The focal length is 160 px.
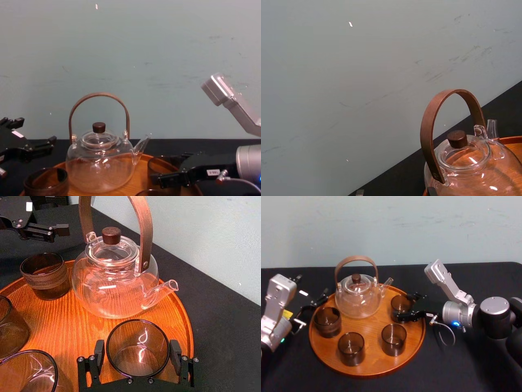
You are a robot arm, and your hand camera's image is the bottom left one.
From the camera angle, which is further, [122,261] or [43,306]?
[43,306]

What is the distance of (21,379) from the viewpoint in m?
0.181

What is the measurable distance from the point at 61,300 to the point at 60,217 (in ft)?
1.455

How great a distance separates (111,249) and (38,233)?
122 mm

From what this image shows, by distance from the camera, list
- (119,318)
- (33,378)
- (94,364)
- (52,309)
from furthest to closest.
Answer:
(52,309) > (119,318) > (33,378) > (94,364)

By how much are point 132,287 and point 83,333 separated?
105mm

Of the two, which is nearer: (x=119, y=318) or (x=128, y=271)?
(x=128, y=271)

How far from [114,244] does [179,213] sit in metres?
0.215

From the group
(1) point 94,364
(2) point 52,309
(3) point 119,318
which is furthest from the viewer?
(2) point 52,309

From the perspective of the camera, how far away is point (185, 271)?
370mm

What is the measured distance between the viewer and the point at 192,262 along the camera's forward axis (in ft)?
1.259

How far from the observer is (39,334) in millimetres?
244

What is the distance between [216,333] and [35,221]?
35.0cm

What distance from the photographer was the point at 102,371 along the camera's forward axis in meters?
0.202

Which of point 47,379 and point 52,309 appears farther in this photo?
point 52,309

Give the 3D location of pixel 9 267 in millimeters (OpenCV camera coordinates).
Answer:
(-282, -68, 368)

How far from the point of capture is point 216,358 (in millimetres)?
224

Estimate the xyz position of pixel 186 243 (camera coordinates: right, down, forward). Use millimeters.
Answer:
(129, -123, 375)

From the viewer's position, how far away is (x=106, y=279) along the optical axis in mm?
224

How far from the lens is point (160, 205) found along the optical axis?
0.389m

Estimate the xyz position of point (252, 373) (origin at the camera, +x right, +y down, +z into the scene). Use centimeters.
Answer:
(16.0, 10.2, 21.2)

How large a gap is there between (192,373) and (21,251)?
18.77 inches

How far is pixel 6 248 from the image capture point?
0.428 m
